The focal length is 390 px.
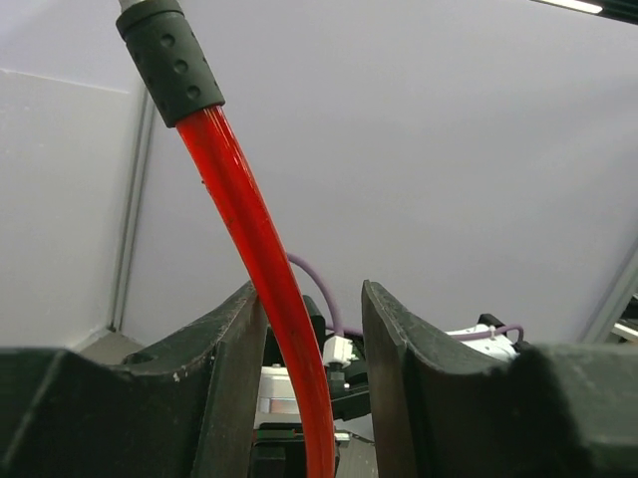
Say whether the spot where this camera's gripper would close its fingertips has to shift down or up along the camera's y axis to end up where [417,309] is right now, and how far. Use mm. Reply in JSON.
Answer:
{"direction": "down", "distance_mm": 131}

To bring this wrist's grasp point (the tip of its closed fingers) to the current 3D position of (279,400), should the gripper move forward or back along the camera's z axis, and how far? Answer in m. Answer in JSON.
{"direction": "forward", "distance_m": 0.111}

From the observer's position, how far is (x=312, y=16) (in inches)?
29.57

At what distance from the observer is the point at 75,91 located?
67.5 cm

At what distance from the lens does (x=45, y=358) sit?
0.113 feet

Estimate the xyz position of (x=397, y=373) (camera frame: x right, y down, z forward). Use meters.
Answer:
(0.016, 0.028, 0.081)

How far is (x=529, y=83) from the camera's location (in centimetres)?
70.0

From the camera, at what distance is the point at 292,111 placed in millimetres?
800

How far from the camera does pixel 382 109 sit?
0.764m

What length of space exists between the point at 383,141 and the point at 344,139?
0.256 feet

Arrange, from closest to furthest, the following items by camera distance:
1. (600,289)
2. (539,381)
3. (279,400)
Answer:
(539,381), (279,400), (600,289)

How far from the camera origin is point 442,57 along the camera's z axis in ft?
2.366

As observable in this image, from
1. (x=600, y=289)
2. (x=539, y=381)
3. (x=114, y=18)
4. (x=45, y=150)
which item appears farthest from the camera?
(x=600, y=289)

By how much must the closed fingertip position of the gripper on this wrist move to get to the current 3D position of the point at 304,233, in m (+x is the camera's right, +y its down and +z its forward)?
(-0.030, -0.032, 0.705)

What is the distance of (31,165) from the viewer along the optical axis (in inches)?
25.38

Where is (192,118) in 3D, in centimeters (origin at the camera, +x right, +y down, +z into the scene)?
(-3.3, -3.2, 10.2)

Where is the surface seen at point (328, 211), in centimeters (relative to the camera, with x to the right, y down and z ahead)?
(2.0, -6.2, 83.2)

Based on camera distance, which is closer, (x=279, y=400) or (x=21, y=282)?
(x=279, y=400)

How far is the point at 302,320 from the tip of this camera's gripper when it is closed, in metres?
0.029

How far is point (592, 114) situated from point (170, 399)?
0.850 meters

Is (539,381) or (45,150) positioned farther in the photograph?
(45,150)

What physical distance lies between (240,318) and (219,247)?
830 millimetres

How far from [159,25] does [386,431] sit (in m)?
0.114

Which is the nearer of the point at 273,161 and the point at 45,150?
the point at 45,150

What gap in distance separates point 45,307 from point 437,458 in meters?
0.918

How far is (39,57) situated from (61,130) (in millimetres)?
122

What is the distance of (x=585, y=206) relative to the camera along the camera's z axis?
28.52 inches
